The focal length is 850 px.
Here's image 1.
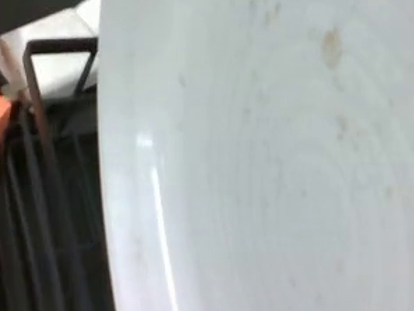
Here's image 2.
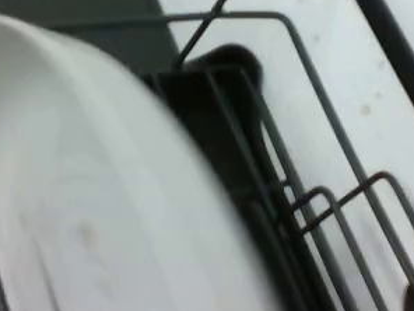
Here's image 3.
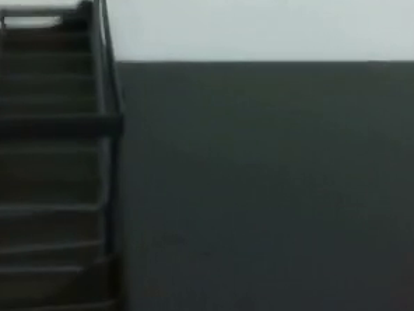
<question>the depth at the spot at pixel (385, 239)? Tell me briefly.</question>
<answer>Somewhere near 52.6 centimeters.</answer>
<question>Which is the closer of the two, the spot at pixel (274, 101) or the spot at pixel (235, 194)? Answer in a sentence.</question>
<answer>That would be the spot at pixel (235, 194).</answer>
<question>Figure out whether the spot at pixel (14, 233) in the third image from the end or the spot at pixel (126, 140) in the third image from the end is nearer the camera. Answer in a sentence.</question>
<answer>The spot at pixel (126, 140) in the third image from the end is closest.</answer>
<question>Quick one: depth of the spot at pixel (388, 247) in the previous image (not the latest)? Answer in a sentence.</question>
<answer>It's 37.7 centimeters away.</answer>
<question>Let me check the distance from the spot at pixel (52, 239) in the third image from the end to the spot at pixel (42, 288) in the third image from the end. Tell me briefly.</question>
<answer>About 2.6 centimeters.</answer>
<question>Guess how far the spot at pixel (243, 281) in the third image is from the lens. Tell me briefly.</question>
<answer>About 48.5 centimeters.</answer>
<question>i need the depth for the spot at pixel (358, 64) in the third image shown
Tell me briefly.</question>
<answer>Maybe 69.3 centimeters.</answer>
